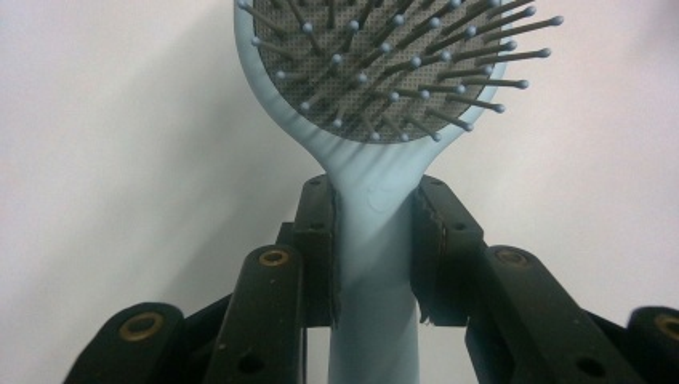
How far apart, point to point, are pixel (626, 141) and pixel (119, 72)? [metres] 0.30
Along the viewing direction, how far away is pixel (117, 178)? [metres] 0.18
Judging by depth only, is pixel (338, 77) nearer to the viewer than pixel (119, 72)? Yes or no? Yes.
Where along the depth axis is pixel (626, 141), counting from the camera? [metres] 0.21
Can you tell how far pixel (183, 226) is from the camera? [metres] 0.18
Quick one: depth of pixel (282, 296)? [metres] 0.06
